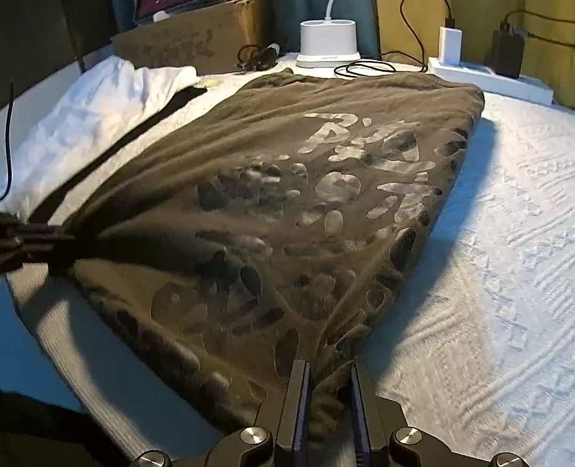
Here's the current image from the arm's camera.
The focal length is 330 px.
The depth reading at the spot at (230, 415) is 105mm.
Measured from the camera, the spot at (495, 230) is 170mm away.
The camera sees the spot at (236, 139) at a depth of 236mm.
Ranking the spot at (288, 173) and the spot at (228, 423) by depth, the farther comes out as the spot at (288, 173).
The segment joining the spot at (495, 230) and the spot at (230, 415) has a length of 176mm.
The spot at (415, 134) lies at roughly 214mm from the camera.
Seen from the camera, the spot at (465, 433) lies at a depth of 94mm.
